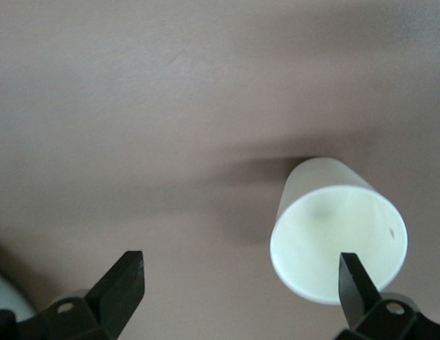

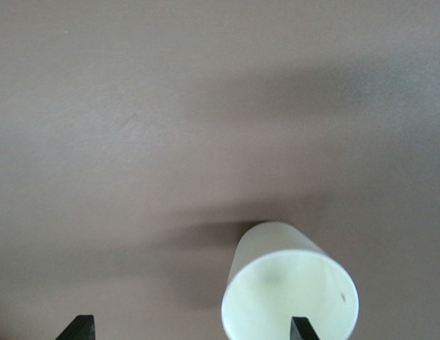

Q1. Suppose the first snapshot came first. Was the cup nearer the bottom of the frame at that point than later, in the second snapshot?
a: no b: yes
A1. a

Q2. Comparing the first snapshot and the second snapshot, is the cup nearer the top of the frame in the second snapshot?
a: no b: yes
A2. a

